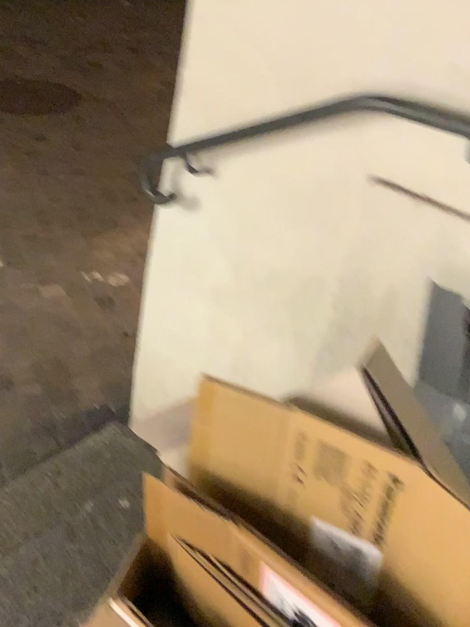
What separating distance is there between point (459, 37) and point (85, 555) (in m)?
1.40

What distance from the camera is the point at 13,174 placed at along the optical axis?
420 centimetres

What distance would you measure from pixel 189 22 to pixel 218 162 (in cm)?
33

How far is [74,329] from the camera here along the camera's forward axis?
2.99 meters

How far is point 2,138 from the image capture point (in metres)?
4.71

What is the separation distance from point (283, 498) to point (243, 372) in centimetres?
97

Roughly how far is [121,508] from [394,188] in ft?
3.55

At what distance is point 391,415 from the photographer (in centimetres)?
102

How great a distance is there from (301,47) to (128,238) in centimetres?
213

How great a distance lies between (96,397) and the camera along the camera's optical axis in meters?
2.66

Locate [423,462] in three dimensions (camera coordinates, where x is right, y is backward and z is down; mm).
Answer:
(225, -942, 177)

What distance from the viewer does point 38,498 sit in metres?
2.12

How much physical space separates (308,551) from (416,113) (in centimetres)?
84

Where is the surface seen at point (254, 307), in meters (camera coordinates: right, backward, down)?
(0.05, -1.88, -0.02)

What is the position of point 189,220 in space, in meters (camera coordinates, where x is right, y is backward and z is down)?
(-0.12, -1.94, -0.24)

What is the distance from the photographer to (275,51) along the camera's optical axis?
1629 millimetres

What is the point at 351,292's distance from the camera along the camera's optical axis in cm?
166

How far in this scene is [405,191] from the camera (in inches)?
59.0
